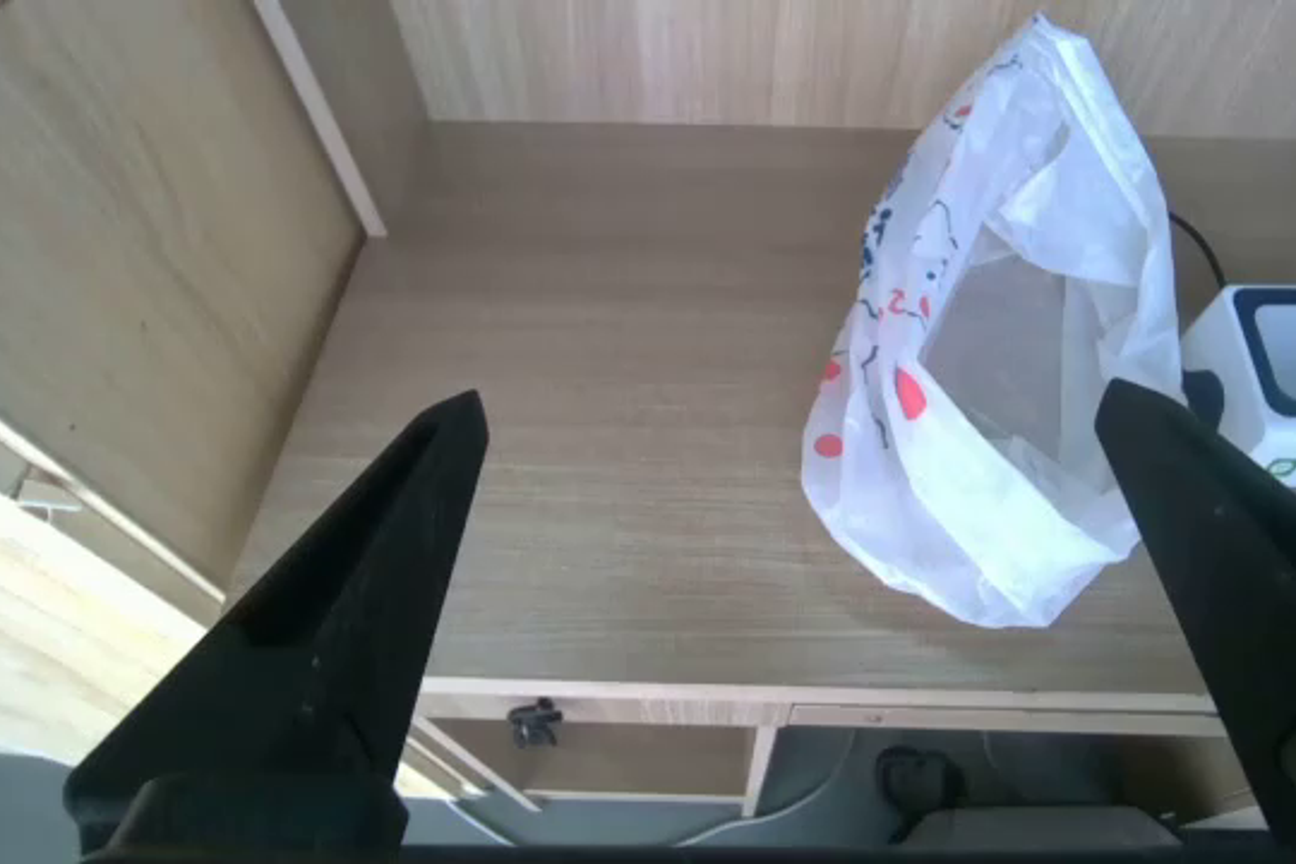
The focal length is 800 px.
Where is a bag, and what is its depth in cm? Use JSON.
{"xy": [1011, 310], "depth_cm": 53.5}
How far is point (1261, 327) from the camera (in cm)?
45.0
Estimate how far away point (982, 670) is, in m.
0.404
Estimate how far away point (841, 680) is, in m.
0.402
